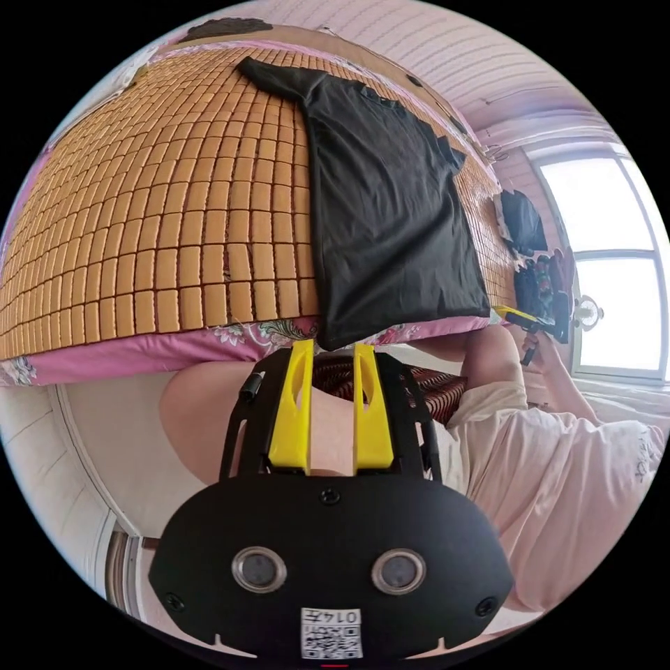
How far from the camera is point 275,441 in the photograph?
0.07 m

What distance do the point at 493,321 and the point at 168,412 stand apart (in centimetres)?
82.4

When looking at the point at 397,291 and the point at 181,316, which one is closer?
the point at 181,316

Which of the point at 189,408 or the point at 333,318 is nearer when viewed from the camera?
the point at 189,408

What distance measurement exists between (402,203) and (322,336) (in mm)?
287

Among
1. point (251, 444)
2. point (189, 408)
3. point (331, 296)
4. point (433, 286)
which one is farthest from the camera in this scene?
point (433, 286)

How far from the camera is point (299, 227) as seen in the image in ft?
0.70

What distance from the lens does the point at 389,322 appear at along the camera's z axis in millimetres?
284

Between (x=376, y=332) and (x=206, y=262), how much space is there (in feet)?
0.74

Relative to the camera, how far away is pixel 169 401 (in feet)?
0.50

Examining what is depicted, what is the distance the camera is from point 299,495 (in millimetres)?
45

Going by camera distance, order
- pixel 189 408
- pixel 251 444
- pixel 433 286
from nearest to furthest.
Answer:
1. pixel 251 444
2. pixel 189 408
3. pixel 433 286

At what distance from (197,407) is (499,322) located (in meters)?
0.86

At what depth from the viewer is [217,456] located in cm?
12.9

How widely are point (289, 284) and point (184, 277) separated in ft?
0.37

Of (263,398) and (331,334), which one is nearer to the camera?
(263,398)

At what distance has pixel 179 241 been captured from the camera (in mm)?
149

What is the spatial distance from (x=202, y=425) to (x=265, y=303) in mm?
135

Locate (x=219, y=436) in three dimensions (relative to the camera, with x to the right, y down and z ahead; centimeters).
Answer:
(-9.9, 7.9, 13.6)

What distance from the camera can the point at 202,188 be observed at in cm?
15.0

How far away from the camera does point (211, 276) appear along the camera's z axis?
170mm

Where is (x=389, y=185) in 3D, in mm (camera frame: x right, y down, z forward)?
(90, -278, 280)

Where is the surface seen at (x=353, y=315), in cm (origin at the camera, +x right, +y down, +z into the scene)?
(1.9, -3.3, 25.1)
